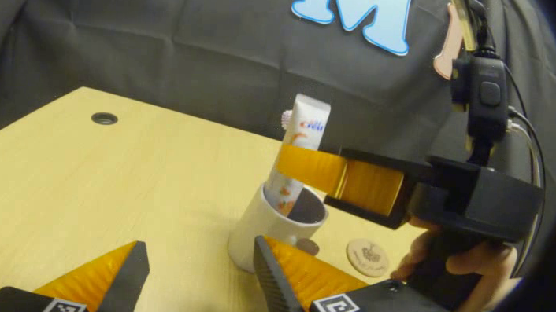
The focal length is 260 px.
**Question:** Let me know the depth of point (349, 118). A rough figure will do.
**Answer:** 30 inches

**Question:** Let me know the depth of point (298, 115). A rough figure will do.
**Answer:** 8 inches

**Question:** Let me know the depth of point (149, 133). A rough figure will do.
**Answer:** 18 inches

